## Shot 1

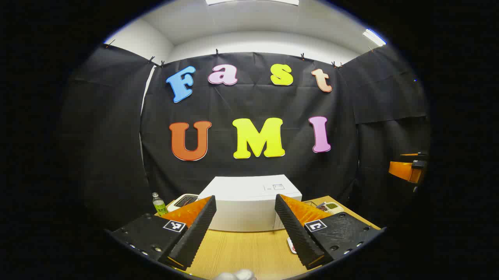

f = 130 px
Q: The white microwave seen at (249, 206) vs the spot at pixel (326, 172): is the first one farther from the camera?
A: nope
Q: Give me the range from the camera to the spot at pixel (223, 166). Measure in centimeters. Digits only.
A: 74.2
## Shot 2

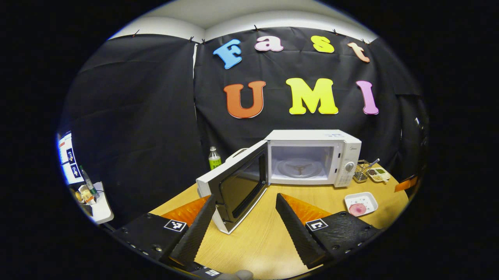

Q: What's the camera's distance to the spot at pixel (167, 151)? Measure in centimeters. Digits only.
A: 71.1
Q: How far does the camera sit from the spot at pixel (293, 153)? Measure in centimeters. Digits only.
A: 62.0
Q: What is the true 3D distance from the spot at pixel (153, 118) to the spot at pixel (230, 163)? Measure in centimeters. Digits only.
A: 71.4
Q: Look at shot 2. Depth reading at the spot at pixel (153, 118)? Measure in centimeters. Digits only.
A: 62.9
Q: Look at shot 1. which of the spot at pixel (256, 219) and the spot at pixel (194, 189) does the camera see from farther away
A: spot at pixel (194, 189)
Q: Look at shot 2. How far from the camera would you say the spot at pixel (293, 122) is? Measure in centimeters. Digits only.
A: 74.2
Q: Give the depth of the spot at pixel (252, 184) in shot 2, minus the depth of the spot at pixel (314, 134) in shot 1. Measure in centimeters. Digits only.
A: -34.9
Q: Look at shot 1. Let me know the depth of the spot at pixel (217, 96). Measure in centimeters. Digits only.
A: 77.1
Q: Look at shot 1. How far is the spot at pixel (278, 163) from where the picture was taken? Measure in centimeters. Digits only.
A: 75.7
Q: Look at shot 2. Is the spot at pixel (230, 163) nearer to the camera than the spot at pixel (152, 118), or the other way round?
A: spot at pixel (230, 163)
